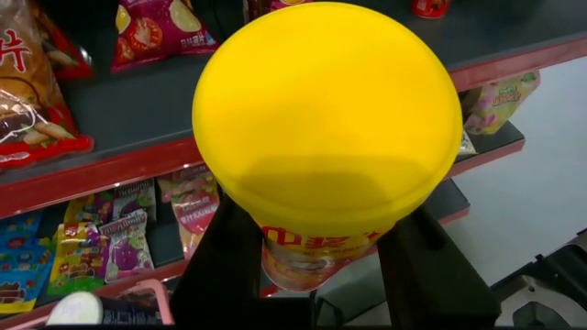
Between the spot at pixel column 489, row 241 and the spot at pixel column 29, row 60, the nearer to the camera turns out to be the spot at pixel column 29, row 60.
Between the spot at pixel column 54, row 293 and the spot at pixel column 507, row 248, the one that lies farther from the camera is the spot at pixel column 507, row 248.
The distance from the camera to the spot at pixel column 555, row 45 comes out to 52.4 cm.
